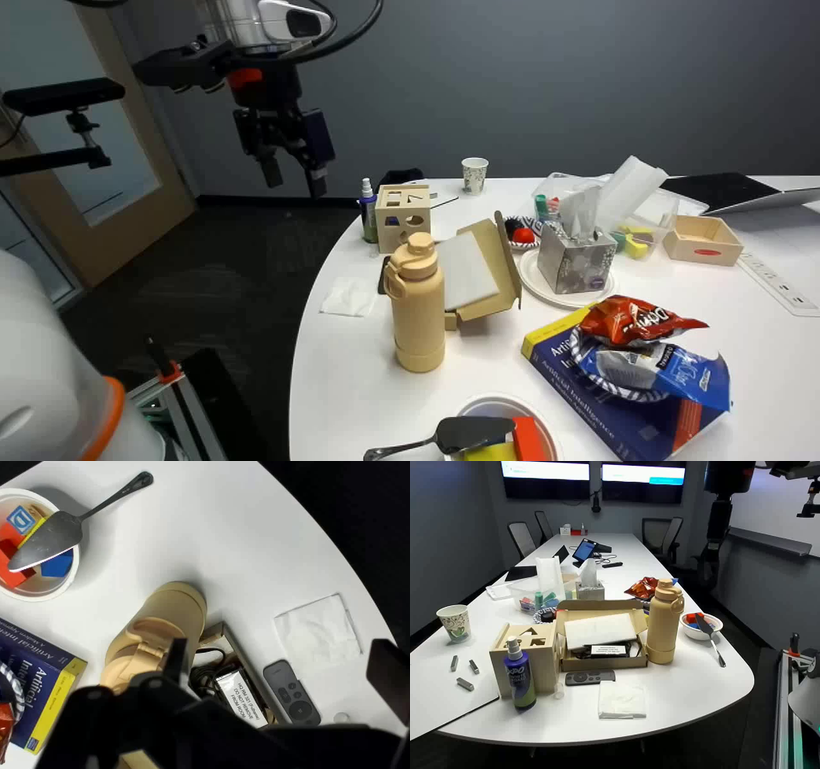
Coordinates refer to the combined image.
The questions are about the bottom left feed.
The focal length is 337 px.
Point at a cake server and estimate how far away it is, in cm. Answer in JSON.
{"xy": [55, 534], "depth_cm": 44.2}
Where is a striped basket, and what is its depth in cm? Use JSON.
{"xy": [14, 683], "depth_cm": 50.9}
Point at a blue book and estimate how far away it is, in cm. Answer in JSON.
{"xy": [37, 665], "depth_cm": 53.4}
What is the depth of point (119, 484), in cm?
48.0
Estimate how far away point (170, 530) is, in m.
0.495
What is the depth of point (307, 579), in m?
0.502
